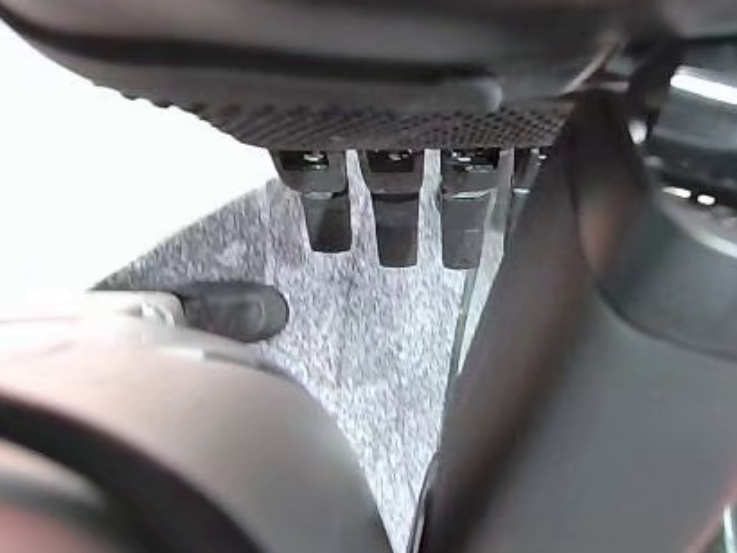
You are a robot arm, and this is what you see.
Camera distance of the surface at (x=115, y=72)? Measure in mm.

66

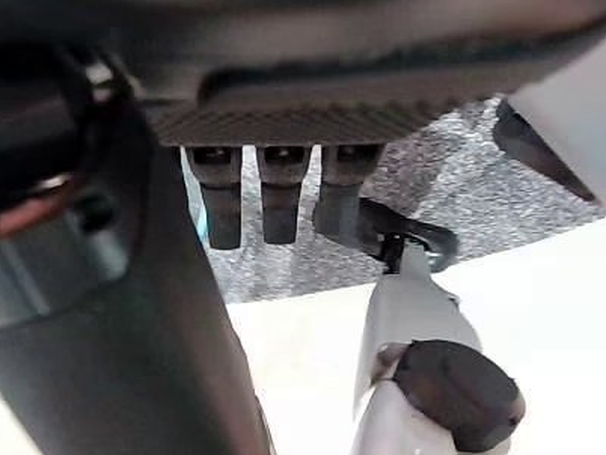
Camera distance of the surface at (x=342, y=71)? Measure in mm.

60

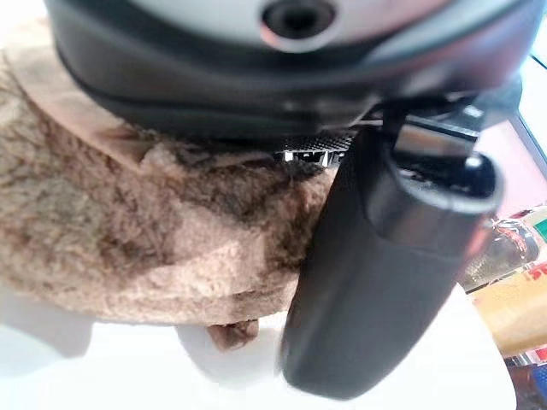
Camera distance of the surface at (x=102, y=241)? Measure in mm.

73

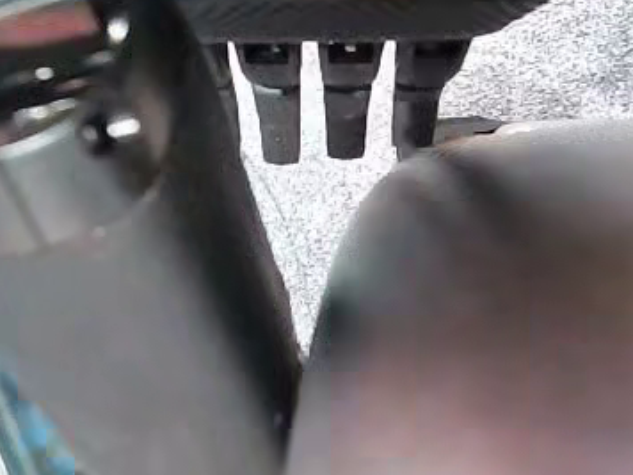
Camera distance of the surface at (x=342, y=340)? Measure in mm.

84

